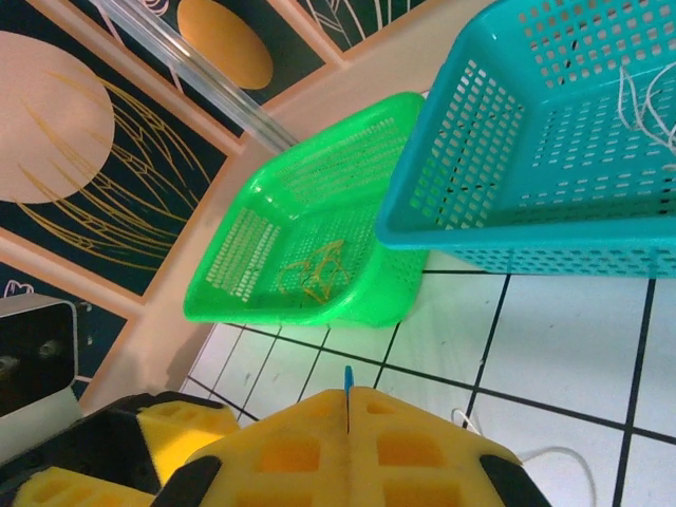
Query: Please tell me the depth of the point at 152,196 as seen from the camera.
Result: approx. 725 mm
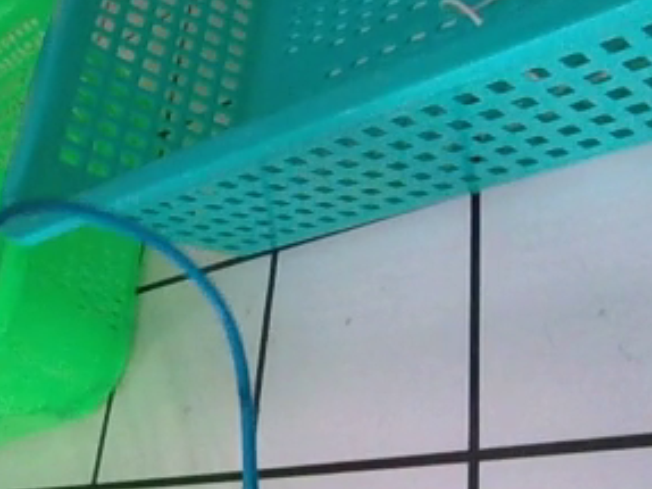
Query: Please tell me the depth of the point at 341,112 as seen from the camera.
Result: approx. 238 mm
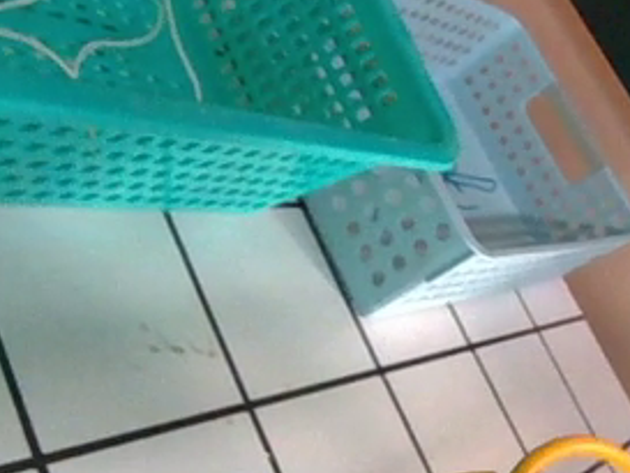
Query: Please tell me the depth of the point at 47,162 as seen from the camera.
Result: approx. 318 mm
